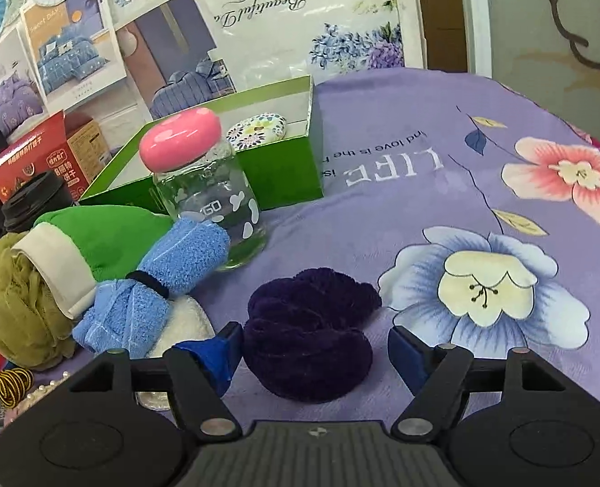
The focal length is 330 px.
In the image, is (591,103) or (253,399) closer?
(253,399)

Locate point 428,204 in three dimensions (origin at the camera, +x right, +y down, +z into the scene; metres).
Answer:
(0.110, -0.034, 0.273)

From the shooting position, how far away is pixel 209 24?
436 mm

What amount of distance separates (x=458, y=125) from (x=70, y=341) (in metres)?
0.469

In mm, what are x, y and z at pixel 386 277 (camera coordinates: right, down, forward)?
(58, 23, 219)

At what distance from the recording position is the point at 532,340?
14.8cm

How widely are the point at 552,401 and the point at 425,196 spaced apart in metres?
0.248

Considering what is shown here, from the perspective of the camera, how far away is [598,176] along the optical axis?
9.17 inches

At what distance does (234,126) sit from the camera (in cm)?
45.3

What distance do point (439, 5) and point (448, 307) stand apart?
558 mm

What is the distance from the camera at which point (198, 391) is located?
6.7 centimetres

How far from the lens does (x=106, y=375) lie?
2.90 inches

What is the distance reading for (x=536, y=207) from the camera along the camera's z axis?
23.5 cm

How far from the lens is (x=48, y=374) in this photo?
217mm

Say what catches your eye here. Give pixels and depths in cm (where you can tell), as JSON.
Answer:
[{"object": "pink-lidded glass jar", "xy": [210, 188]}, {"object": "dark purple plush scrunchie", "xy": [309, 341]}, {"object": "green open box", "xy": [273, 166], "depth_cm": 29.1}, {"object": "olive bath pouf", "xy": [17, 310]}, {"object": "rolled blue towel", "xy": [186, 255], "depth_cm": 22.0}]

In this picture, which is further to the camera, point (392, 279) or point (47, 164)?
point (47, 164)

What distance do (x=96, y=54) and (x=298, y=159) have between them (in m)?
0.478

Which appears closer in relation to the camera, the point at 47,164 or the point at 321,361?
the point at 321,361
